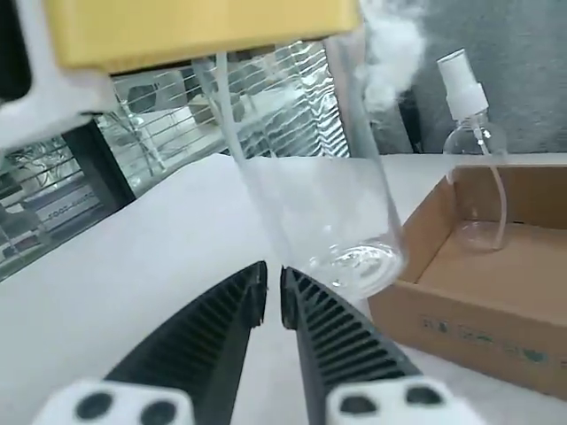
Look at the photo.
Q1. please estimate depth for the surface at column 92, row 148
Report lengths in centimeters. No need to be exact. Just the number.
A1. 68

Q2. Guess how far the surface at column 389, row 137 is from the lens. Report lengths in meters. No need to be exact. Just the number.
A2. 0.55

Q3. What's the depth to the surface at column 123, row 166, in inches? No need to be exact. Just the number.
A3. 29

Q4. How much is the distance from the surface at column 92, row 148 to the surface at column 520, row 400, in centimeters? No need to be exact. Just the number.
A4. 69

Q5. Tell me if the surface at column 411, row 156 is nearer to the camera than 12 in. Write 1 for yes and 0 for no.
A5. 0

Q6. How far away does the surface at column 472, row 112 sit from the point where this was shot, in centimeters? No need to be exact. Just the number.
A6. 26

